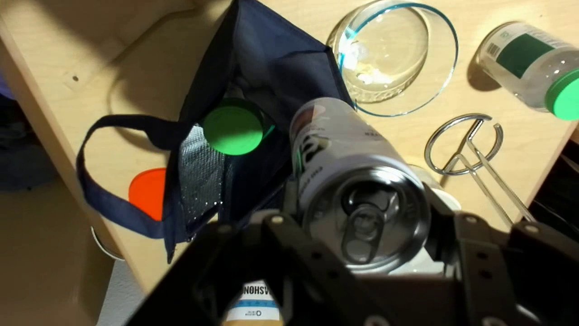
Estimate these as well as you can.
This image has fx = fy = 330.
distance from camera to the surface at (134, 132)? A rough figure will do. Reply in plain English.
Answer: Estimated at 55 centimeters.
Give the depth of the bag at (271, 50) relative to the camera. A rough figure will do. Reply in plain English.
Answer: Approximately 40 centimeters.
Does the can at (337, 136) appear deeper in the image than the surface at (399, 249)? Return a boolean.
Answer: True
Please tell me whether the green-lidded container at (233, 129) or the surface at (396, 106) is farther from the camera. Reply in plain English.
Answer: The farther one is the surface at (396, 106).
